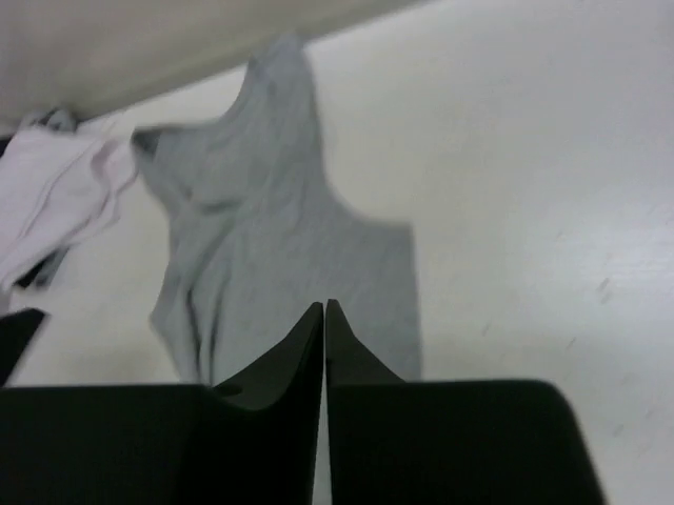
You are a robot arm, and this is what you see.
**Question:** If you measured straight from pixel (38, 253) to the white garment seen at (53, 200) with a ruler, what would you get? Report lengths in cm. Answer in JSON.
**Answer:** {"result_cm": 7.6}

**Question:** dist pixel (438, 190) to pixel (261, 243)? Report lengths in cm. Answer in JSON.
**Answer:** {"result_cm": 17.4}

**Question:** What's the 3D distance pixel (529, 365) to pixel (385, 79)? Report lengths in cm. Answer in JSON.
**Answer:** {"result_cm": 25.5}

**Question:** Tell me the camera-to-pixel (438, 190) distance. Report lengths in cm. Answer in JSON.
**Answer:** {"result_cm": 32.0}

